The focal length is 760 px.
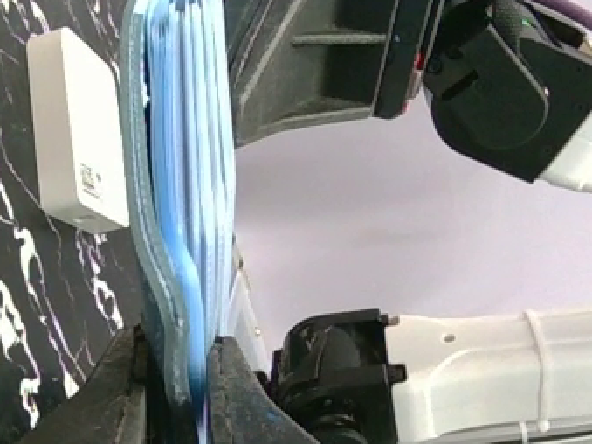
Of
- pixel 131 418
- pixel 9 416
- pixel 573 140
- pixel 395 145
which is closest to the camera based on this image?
pixel 131 418

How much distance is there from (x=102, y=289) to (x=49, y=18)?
166 millimetres

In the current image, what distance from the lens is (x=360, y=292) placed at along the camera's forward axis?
0.781 m

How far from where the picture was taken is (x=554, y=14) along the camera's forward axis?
366 millimetres

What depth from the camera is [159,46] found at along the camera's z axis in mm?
122

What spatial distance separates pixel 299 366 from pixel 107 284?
0.128 m

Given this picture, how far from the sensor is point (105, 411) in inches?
3.79

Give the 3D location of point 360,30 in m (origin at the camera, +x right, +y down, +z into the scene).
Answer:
(0.019, -0.058, 0.237)

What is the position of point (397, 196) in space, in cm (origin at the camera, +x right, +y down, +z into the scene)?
(9.2, -2.3, 73.3)

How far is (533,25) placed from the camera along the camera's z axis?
34.0 cm

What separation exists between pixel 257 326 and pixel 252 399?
0.695 m

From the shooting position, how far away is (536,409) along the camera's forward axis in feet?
1.455

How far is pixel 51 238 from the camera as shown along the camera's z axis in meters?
0.384

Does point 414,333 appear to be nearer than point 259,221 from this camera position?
Yes

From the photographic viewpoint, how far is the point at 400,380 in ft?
1.436

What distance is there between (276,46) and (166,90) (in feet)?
0.247

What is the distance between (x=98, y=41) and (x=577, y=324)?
0.356 m

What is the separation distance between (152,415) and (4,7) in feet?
1.088

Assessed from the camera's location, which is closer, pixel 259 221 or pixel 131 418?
pixel 131 418

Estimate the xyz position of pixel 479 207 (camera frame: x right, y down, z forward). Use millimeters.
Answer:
(166, -13, 731)

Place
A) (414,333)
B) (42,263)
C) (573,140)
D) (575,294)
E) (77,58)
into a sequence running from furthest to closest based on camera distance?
(575,294), (414,333), (77,58), (42,263), (573,140)

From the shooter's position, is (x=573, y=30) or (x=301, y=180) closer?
(x=573, y=30)

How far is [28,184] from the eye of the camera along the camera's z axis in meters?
0.370
